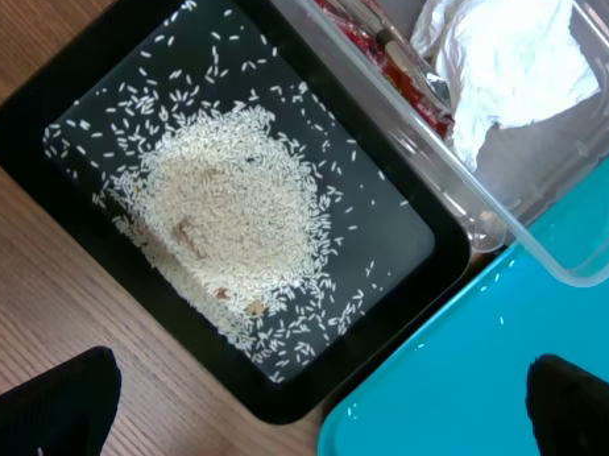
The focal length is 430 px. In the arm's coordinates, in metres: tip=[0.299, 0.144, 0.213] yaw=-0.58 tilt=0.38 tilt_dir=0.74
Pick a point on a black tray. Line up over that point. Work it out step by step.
Black tray: pixel (67, 79)
Where the gripper would land: (294, 240)
Offset right in the image ~ -0.146 m
Offset up in the image ~ 0.105 m
Image right, in the arm's axes = (cos(yaw), sin(yaw)) = (cos(-0.58), sin(-0.58)) = (0.836, -0.548)
Image up, in the arm's axes = (-sin(yaw), cos(yaw)) = (0.548, 0.836)
Move = offset right * image right + offset up * image up = -0.146 * (0.836, -0.548) + 0.105 * (0.548, 0.836) = (-0.065, 0.168) m
Target = tip + move = (0.299, 0.144) + (-0.065, 0.168) = (0.234, 0.312) m
Length of the move = sqrt((-0.065)**2 + 0.168**2) = 0.180 m
Already lined up (within 0.02 m)? 0.180 >= 0.02, so no
